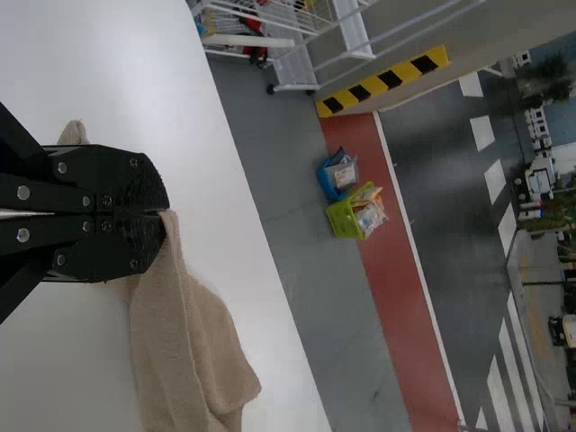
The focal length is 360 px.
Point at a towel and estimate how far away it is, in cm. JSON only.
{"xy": [186, 398], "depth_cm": 34.7}
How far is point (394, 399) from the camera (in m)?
2.312
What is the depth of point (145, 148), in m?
0.414
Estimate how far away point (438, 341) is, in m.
3.063
